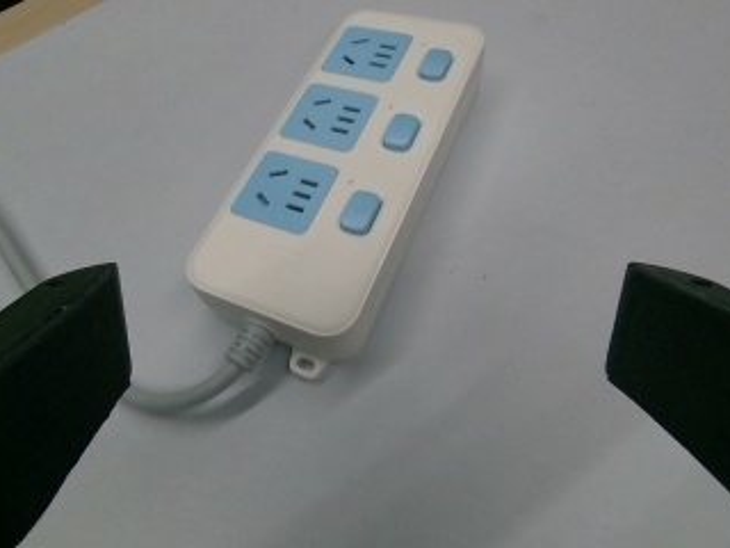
Query: So is the spot at (69,316) further from the camera than 2 inches, would you say? True or false?
Result: True
Query: how much farther is the spot at (87,37) compared to the spot at (229,391)
(in inches)
Result: ~4.6 inches
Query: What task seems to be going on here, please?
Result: The gripper seems to be open and approaching a power strip, perhaps to pick it up or press one of its switches.
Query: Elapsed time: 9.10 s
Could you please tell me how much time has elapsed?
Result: The elapsed time is 9.10 s.
Query: In this image, is the power strip at pixel (338,172) over 4 inches away from the camera? True or false?
Result: True
Query: Camera-wise, the spot at (649,503) or the spot at (521,245), which is closer?
Result: The spot at (649,503)
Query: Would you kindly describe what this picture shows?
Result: A white power strip with three light blue sockets, three matching switches and a grey cable lies on a pale surface, with two dark gripper fingers at the sides of the view.
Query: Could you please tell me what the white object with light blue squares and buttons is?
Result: A power strip
